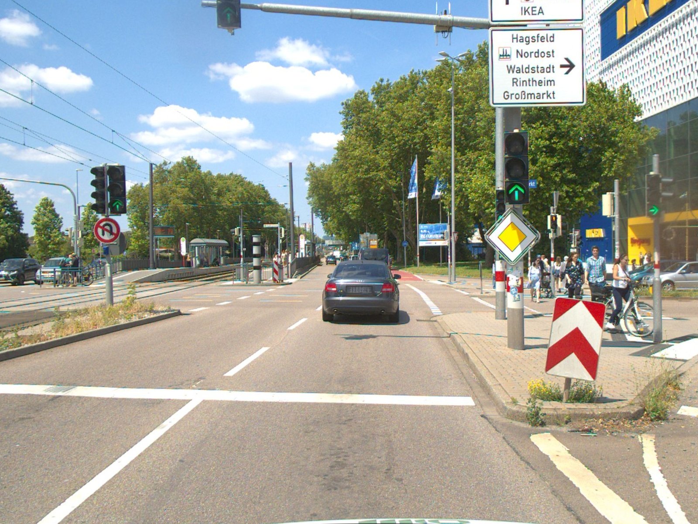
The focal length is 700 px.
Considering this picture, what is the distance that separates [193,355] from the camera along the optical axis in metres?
11.1

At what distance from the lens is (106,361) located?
33.7 ft

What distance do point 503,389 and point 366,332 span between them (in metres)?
6.97

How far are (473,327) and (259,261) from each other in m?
23.4

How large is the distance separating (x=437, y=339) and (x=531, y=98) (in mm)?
4755

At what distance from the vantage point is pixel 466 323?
16727 millimetres

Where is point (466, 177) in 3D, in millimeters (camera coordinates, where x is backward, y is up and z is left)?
(-62051, 7157, -10372)

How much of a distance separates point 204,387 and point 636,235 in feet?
255

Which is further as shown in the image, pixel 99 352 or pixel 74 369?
pixel 99 352

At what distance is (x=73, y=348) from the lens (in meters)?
11.8

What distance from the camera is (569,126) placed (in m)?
49.5

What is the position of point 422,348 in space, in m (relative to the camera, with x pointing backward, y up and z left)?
(-12.09, -1.42, -1.27)

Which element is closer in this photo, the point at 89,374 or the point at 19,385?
the point at 19,385

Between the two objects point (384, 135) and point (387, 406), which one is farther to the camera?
point (384, 135)

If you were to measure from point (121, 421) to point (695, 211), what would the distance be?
208ft

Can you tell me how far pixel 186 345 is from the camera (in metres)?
12.3

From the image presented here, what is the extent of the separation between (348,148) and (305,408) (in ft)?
237

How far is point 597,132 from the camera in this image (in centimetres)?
5050

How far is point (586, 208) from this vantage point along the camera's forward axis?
2063 inches

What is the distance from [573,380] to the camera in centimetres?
850

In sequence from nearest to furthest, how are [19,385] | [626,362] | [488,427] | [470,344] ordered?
[488,427]
[19,385]
[626,362]
[470,344]

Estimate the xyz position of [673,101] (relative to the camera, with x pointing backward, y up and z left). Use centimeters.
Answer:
(-6803, 1508, -3189)

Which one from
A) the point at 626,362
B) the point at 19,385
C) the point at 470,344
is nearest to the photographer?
the point at 19,385
